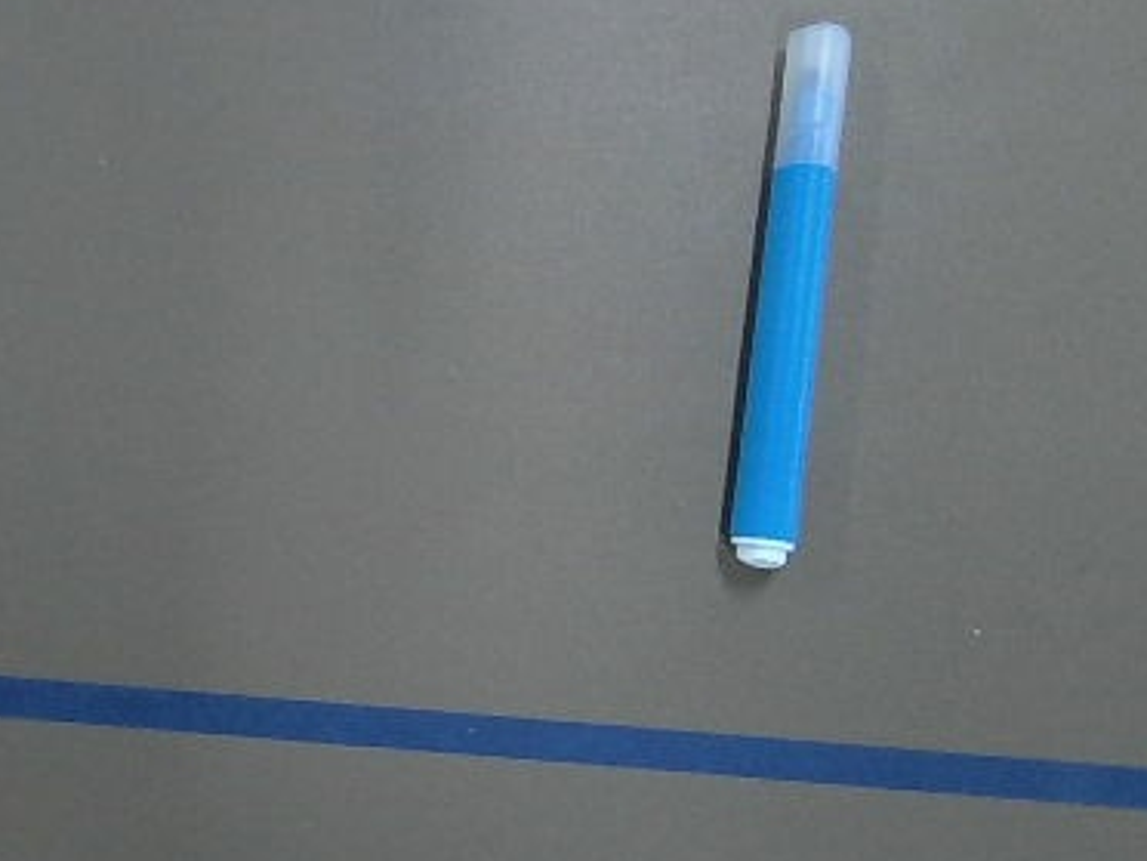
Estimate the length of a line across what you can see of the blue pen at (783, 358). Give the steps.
Real span: about 13.4 cm
Edges: (761, 566), (821, 23)
Apparent span = sqrt((821 - 761)^2 + (566 - 23)^2) = 546 px
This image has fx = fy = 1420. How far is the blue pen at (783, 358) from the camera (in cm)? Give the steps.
Distance = focal length * real span / apparent span = 1420 * 13.4 / 546 = 34.8 cm
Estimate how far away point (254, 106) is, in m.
0.36
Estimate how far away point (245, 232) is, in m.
0.36
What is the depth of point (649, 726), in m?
0.35
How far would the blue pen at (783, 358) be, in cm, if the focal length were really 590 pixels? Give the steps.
Distance = focal length * real span / apparent span = 590 * 13.4 / 546 = 14.5 cm
